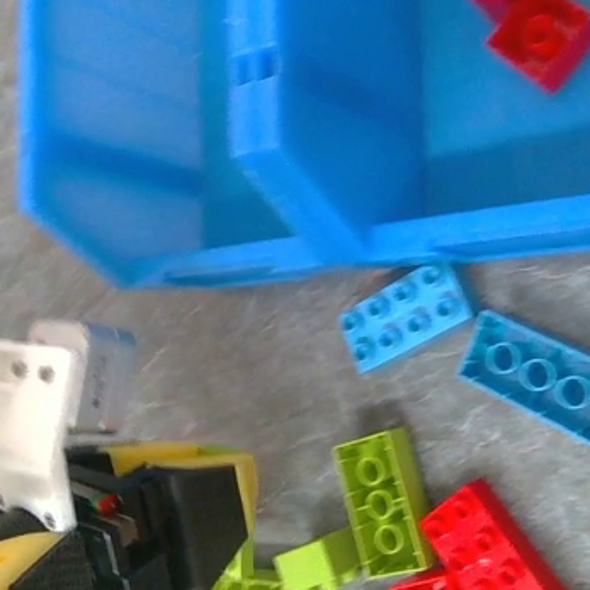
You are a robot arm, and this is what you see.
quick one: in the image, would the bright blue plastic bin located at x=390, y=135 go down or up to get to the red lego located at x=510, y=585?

down

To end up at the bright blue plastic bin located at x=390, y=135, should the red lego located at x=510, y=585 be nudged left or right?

left

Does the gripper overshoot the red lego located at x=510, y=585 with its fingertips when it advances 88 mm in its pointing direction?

no

